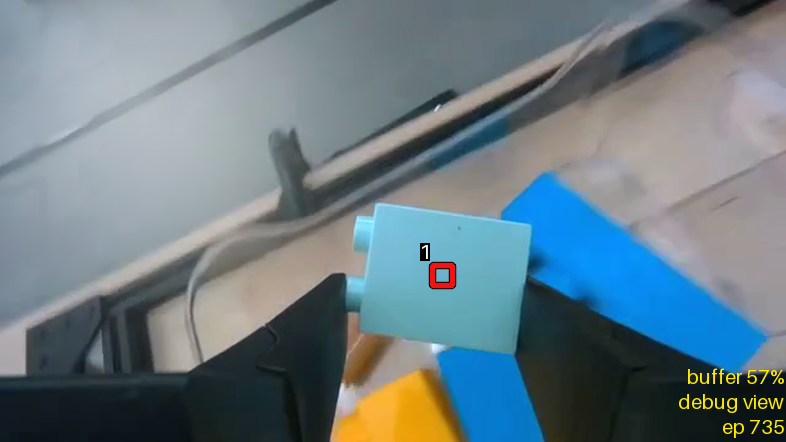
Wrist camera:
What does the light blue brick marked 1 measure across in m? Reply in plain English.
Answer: About 0.04 m.
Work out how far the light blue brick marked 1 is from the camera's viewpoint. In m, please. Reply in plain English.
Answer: Approximately 0.09 m.
